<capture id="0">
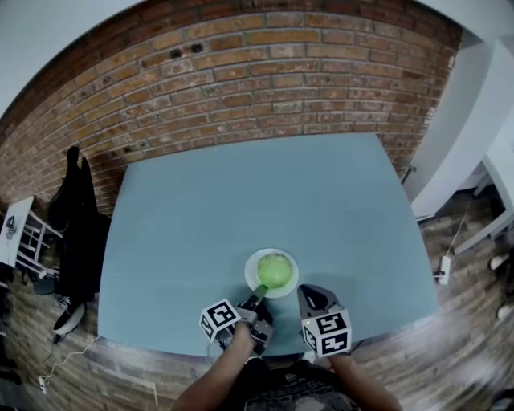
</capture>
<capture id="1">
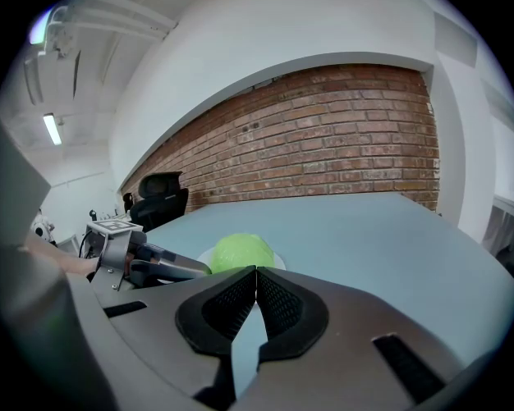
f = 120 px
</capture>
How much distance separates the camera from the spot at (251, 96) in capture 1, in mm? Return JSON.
{"value_mm": 580}
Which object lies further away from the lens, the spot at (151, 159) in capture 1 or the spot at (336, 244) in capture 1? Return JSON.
{"value": "spot at (151, 159) in capture 1"}
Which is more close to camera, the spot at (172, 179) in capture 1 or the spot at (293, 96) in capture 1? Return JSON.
{"value": "spot at (293, 96) in capture 1"}
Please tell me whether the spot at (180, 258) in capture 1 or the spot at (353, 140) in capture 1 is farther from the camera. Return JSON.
{"value": "spot at (353, 140) in capture 1"}
